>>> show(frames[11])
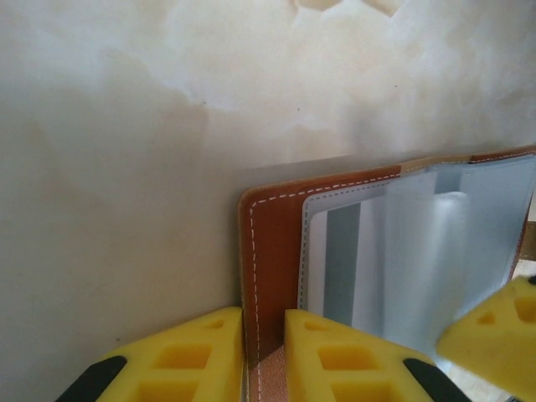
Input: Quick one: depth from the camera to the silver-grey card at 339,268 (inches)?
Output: 4.0 in.
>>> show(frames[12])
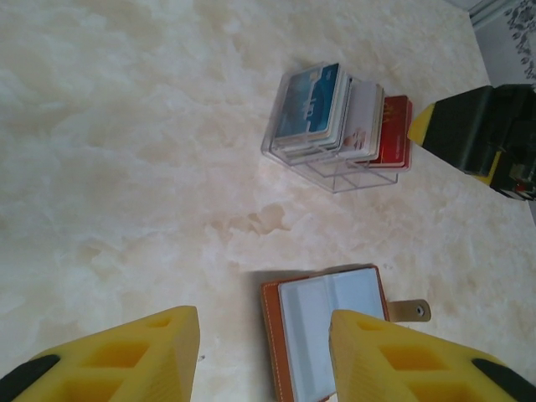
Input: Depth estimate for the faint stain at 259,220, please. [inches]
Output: 11.7 in.
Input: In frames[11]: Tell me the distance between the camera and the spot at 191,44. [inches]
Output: 2.6 in.
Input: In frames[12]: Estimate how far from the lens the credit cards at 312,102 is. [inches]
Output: 12.3 in.
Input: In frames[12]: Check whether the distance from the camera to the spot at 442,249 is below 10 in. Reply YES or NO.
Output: NO.
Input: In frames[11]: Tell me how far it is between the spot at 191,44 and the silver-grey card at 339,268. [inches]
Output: 2.9 in.
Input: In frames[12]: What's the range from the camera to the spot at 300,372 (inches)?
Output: 10.3 in.
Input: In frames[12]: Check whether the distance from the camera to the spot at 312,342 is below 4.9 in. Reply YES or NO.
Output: NO.
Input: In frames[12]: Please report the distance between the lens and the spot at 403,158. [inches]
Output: 11.9 in.
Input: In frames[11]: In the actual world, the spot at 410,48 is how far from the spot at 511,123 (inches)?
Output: 3.4 in.
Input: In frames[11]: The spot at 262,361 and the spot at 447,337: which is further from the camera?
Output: The spot at 447,337.
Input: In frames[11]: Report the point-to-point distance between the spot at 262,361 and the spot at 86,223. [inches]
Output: 2.4 in.
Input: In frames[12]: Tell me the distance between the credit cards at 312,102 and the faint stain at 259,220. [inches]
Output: 4.8 in.
